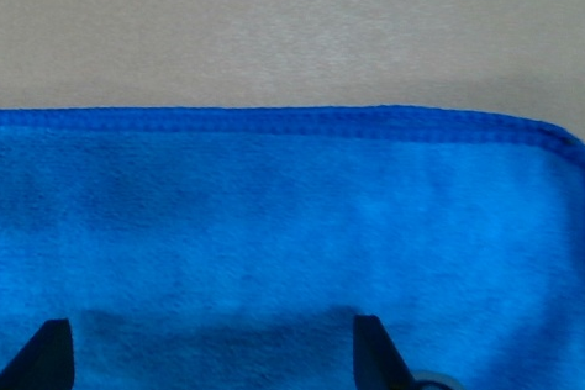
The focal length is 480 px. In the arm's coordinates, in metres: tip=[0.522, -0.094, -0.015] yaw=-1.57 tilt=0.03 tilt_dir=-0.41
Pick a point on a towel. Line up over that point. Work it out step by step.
Towel: at (210, 244)
Going straight down, the gripper lands at: (213, 327)
Gap right in the image ≈ 0.000 m
Gap up in the image ≈ 0.033 m
Image right, in the arm's axes = (cos(yaw), sin(yaw)) = (cos(-1.57), sin(-1.57)) = (0.001, -1.000)
Image up, in the arm's axes = (-sin(yaw), cos(yaw)) = (1.000, 0.001)
Move = gap right × image right + gap up × image up = 0.000 × (0.001, -1.000) + 0.033 × (1.000, 0.001) = (0.033, 0.000) m
Target = tip + move = (0.522, -0.094) + (0.033, 0.000) = (0.555, -0.094) m
Distance to move = √(0.033² + 0.000²) = 0.033 m
Lined up before the move (within 0.02 m)? 0.033 ≥ 0.02, so no
